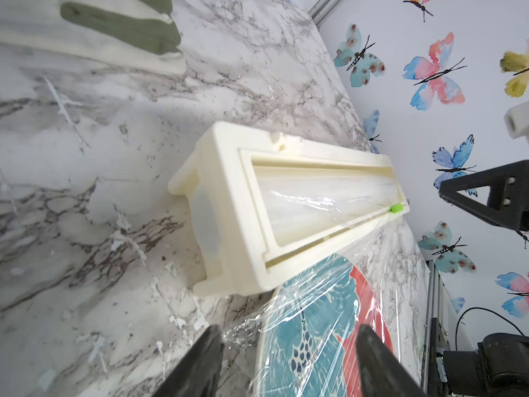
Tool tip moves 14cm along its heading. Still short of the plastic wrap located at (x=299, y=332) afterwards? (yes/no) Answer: no
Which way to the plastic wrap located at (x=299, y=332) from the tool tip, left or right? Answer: right
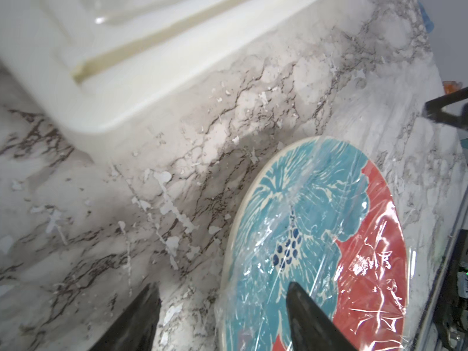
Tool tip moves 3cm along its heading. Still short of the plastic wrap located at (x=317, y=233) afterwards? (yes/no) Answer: yes
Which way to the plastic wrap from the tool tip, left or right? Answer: right
